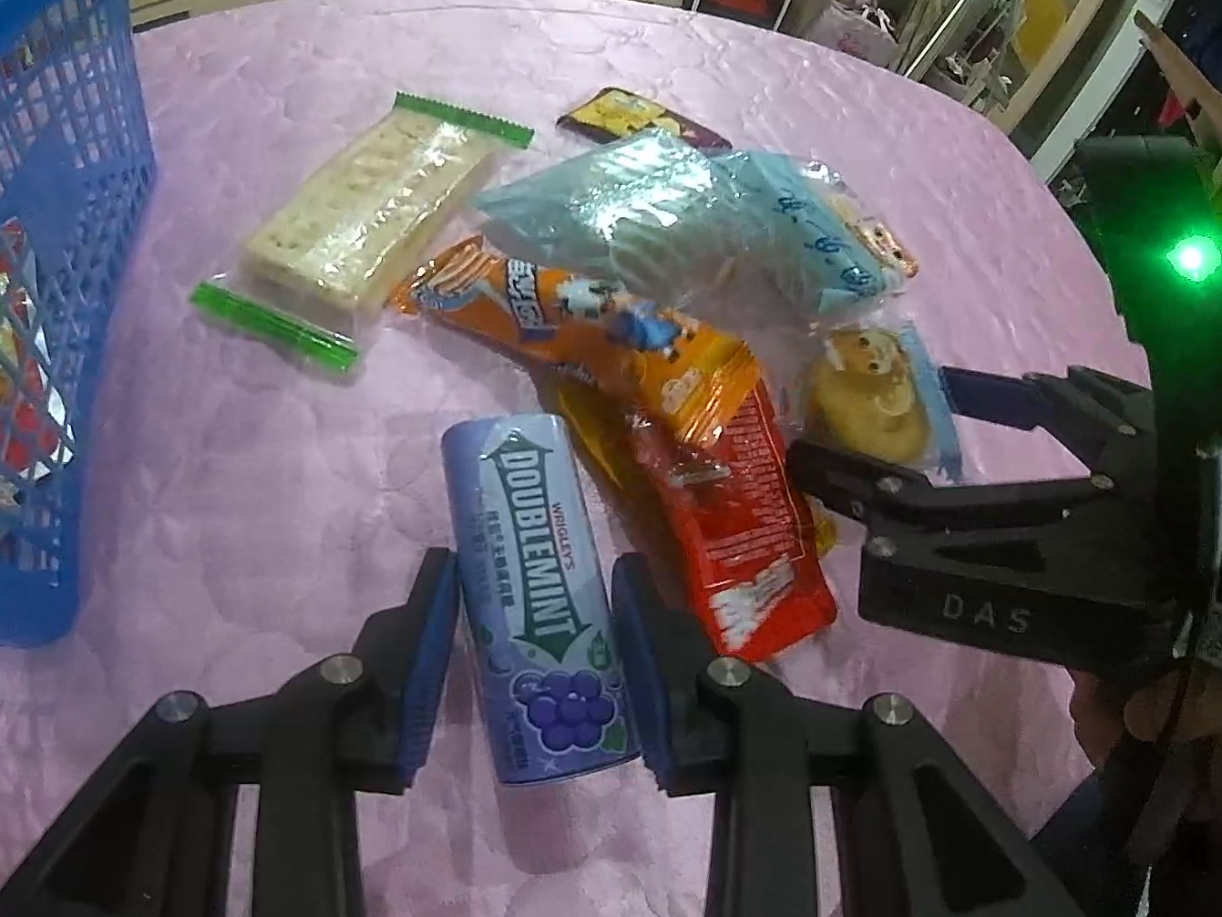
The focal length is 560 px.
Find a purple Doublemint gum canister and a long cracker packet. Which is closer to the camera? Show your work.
Purple Doublemint gum canister: at (550, 681), depth ≈ 8.5 cm
Long cracker packet: at (672, 368), depth ≈ 13.3 cm
Comparison: 8.5 < 13.3
Closer to the camera: purple Doublemint gum canister
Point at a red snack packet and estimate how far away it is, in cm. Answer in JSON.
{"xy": [733, 508], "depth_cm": 14.3}
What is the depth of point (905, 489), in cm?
10.8
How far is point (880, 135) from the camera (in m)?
0.296
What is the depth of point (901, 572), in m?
0.092
